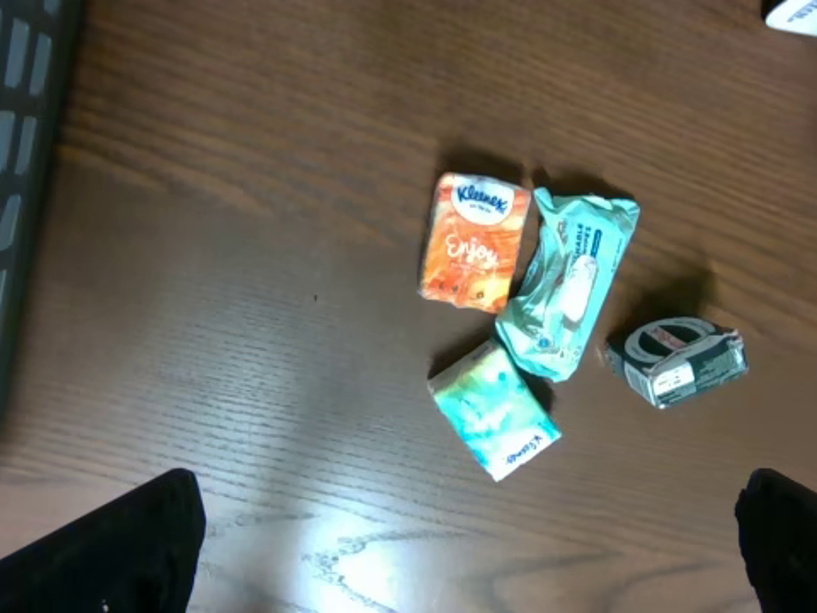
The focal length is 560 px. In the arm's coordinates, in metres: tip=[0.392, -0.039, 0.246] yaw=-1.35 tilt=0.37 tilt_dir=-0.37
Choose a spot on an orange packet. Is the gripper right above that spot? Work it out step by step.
Orange packet: at (482, 205)
Going straight down, the gripper lands at: (375, 299)
Error right in the image: about 0.058 m
Error up in the image: about 0.058 m
Image right, in the arm's axes = (cos(yaw), sin(yaw)) = (cos(-1.35), sin(-1.35)) = (0.219, -0.976)
Image up, in the arm's axes = (-sin(yaw), cos(yaw)) = (0.976, 0.219)
Move = error right * image right + error up * image up = 0.058 * (0.219, -0.976) + 0.058 * (0.976, 0.219) = (0.069, -0.044) m
Target = tip + move = (0.392, -0.039) + (0.069, -0.044) = (0.461, -0.083) m
Distance to move = sqrt(0.069^2 + (-0.044)^2) = 0.082 m
Lined up (within 0.02 m)? 0.082 >= 0.02, so no
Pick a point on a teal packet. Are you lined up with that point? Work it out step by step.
Teal packet: at (547, 320)
Going straight down, the gripper lands at: (375, 299)
Error right in the image: about 0.097 m
Error up in the image: about -0.009 m
Image right, in the arm's axes = (cos(yaw), sin(yaw)) = (cos(-1.35), sin(-1.35)) = (0.219, -0.976)
Image up, in the arm's axes = (-sin(yaw), cos(yaw)) = (0.976, 0.219)
Move = error right * image right + error up * image up = 0.097 * (0.219, -0.976) + (-0.009) * (0.976, 0.219) = (0.012, -0.097) m
Target = tip + move = (0.392, -0.039) + (0.012, -0.097) = (0.404, -0.136) m
Distance to move = sqrt(0.012^2 + (-0.097)^2) = 0.098 m
Lined up (within 0.02 m)? 0.098 >= 0.02, so no
